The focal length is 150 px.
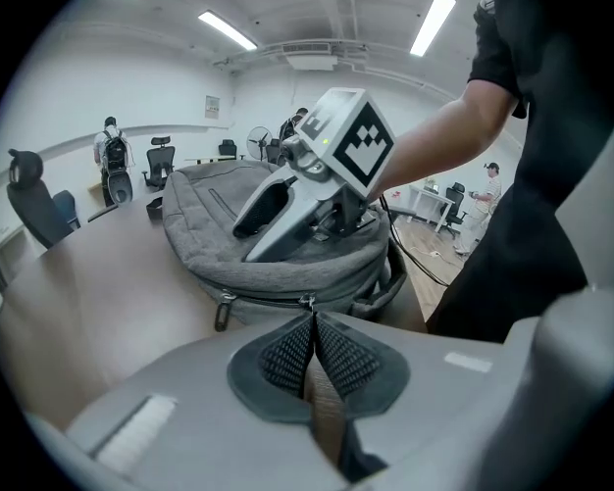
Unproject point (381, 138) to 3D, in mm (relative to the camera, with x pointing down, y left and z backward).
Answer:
(-90, -62, -100)

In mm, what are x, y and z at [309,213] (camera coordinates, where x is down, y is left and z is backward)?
(-29, -2, -128)

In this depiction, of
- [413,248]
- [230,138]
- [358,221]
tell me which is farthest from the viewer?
[230,138]

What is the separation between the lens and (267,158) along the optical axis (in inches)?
112.19

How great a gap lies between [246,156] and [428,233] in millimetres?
4500

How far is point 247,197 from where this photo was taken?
10.65 inches

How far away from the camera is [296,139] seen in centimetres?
13.1

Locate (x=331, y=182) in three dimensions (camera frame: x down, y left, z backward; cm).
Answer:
(-5.5, -2.1, -12.1)

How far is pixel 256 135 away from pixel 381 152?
153.57 inches

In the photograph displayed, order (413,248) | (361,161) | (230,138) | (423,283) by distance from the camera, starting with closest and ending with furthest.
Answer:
(361,161) → (423,283) → (413,248) → (230,138)

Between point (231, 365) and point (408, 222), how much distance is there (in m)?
3.455

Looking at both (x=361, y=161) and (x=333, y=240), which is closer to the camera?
(x=361, y=161)

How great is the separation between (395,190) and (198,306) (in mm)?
3568

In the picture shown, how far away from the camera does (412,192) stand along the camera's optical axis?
2.691 meters

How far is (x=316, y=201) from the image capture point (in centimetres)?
12.7

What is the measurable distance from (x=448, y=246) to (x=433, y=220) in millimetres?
986

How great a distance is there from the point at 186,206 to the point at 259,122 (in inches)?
157.06

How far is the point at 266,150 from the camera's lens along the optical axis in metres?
2.755

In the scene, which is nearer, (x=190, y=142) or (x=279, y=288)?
(x=279, y=288)

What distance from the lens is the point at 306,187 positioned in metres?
0.136

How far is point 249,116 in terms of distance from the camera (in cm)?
277.0

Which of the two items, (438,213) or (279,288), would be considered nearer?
(279,288)

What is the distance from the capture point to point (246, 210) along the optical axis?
177 mm
